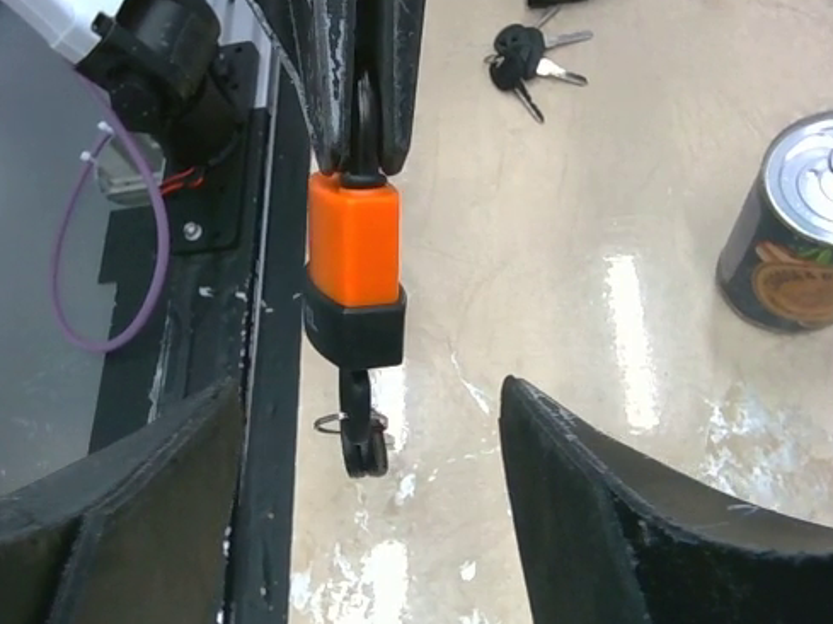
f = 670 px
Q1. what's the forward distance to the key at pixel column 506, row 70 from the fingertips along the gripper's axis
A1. 36.9 centimeters.

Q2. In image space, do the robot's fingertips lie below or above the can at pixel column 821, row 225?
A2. Below.

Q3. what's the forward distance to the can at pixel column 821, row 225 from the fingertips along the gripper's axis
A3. 13.7 centimeters.

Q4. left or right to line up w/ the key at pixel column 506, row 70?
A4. Right.

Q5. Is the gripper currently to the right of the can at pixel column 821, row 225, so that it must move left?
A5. No.

